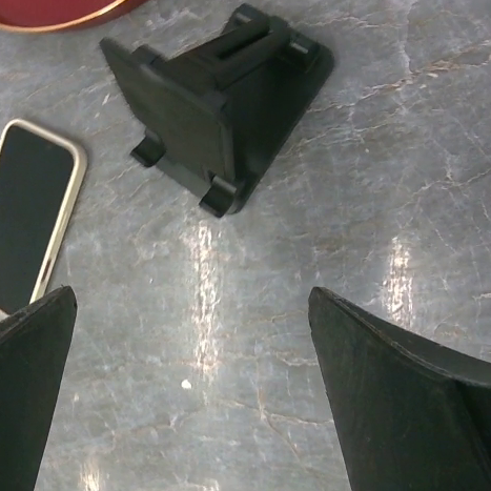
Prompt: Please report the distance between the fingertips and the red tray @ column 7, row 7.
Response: 0.289 metres

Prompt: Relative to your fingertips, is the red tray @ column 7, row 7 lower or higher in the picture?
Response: higher

